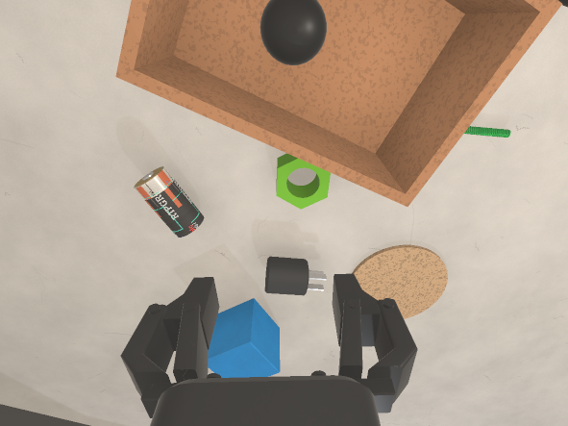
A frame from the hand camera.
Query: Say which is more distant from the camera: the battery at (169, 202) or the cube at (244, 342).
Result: cube
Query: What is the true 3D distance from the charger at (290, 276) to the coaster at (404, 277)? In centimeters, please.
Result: 11.6
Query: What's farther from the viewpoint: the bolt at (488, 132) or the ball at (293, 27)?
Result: bolt
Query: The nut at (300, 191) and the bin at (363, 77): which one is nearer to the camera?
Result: bin
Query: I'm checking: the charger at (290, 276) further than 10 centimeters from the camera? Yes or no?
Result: yes
